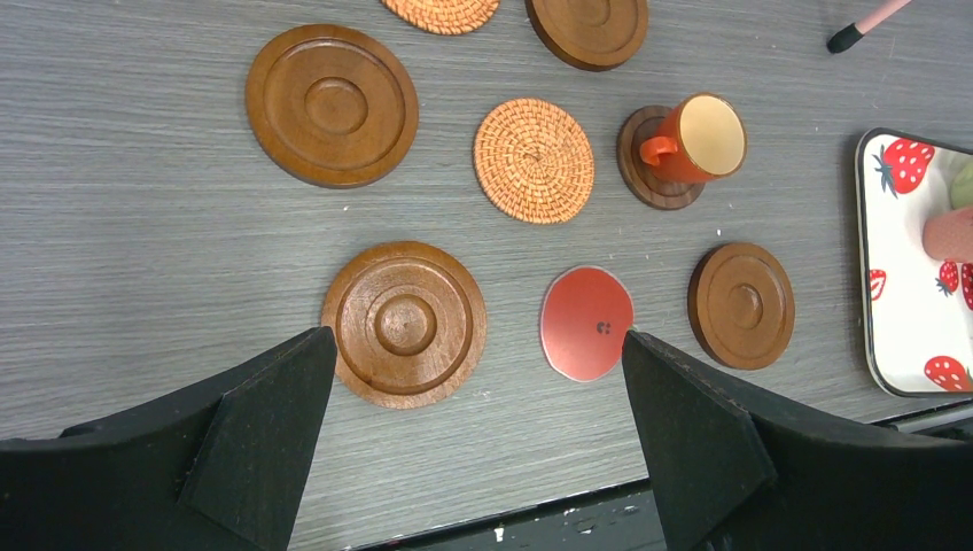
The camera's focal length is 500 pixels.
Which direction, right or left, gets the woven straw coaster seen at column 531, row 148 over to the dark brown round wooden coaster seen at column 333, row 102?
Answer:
left
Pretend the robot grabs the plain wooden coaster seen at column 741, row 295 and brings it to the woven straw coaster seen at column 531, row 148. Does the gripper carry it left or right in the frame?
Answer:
left
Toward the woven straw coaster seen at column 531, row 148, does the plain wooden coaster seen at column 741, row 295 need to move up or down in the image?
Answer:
up
